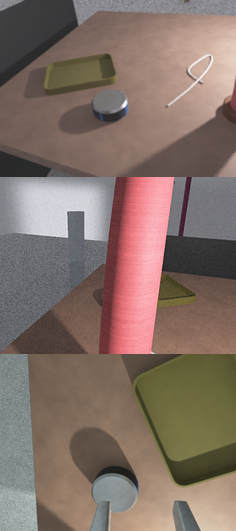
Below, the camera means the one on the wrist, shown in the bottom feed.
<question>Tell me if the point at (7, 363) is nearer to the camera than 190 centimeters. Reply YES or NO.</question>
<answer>YES</answer>
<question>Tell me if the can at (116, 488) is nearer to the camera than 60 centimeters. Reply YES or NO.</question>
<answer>YES</answer>
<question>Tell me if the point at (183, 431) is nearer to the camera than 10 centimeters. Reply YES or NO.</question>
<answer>NO</answer>
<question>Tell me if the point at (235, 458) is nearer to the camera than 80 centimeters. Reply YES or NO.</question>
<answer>YES</answer>
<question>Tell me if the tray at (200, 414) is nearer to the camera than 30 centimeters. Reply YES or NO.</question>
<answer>NO</answer>
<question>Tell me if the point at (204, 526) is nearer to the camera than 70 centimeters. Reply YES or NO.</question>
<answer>YES</answer>
